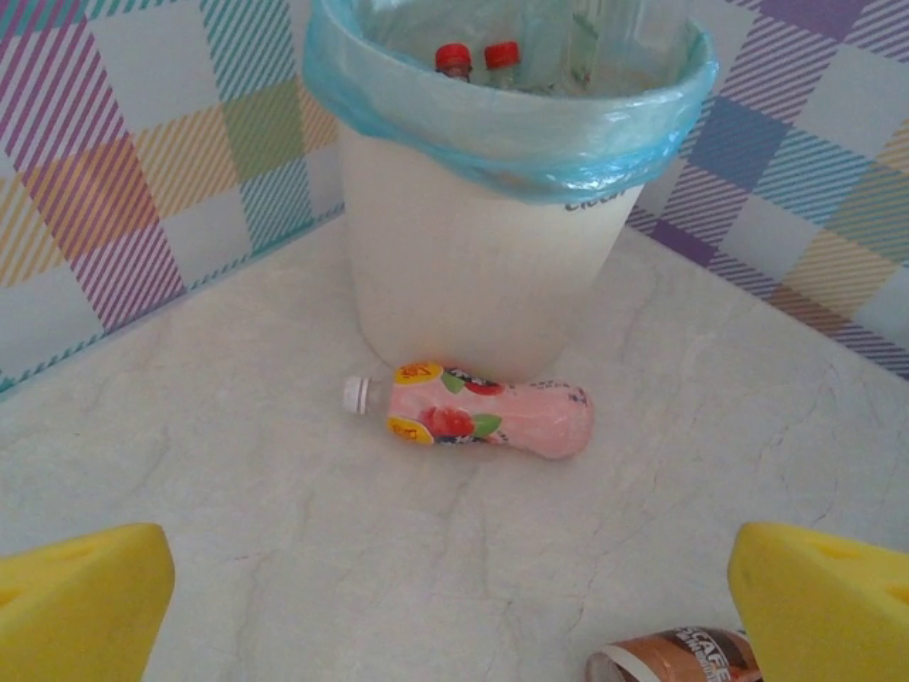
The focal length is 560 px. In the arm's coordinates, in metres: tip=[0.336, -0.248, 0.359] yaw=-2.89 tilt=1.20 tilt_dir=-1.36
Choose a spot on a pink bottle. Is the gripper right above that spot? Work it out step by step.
Pink bottle: pixel (433, 404)
Going straight down, the gripper lands: below the picture
Offset right in the picture ≈ 0.016 m
Offset up in the picture ≈ 0.231 m
Picture right, in the arm's axes = (cos(yaw), sin(yaw)) = (cos(-2.89), sin(-2.89)) = (-0.969, -0.249)
Picture up, in the arm's axes = (-sin(yaw), cos(yaw)) = (0.249, -0.969)
Move = offset right × picture right + offset up × picture up = 0.016 × (-0.969, -0.249) + 0.231 × (0.249, -0.969) = (0.042, -0.228) m
New position = tip + move = (0.336, -0.248) + (0.042, -0.228) = (0.378, -0.476) m
Length of the move = √(0.042² + (-0.228)²) = 0.232 m
Lined up (within 0.02 m)? 0.232 ≥ 0.02, so no
